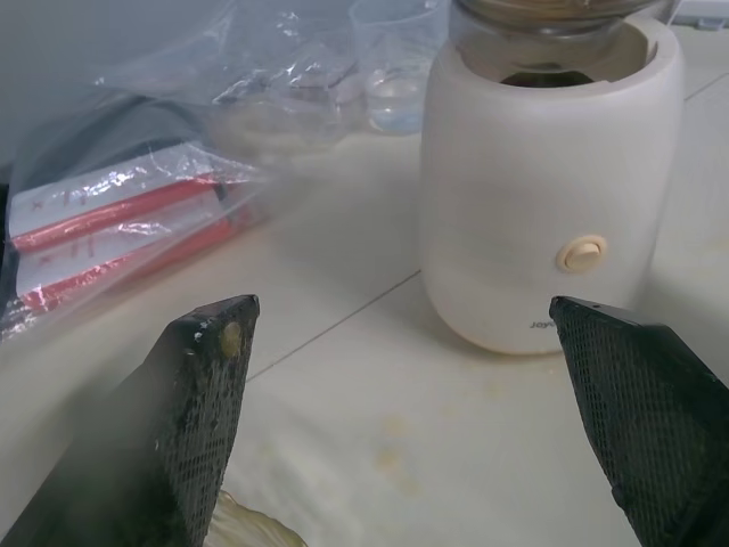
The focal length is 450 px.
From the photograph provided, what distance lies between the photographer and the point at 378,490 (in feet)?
0.780

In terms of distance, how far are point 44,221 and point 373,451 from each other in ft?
1.102

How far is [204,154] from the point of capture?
0.421 meters

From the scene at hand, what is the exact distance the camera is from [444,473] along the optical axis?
0.775ft

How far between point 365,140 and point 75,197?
0.280m

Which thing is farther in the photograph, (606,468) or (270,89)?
(270,89)

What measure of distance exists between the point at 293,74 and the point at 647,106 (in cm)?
39.9

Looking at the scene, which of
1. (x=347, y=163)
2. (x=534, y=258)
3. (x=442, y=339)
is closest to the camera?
(x=534, y=258)

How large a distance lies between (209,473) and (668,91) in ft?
0.708

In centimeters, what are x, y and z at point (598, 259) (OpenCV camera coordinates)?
(11.9, -0.9, 22.7)

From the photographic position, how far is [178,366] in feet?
0.210

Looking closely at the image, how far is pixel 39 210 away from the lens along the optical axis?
1.261 feet

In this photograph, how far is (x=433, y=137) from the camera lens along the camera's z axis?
22.1cm

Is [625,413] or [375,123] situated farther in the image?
[375,123]

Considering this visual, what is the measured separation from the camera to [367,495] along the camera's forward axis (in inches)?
9.35

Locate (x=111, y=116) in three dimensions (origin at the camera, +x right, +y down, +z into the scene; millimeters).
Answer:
(-277, -176, 485)

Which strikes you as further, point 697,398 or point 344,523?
point 344,523

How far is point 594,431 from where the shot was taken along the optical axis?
0.272 ft

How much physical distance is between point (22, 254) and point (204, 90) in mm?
236

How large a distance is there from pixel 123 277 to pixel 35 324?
80 millimetres

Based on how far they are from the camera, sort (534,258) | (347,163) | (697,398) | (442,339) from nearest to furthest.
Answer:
(697,398)
(534,258)
(442,339)
(347,163)

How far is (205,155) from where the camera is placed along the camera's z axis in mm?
419

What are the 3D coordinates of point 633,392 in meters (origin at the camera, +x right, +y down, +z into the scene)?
(0.043, 0.019, 0.071)
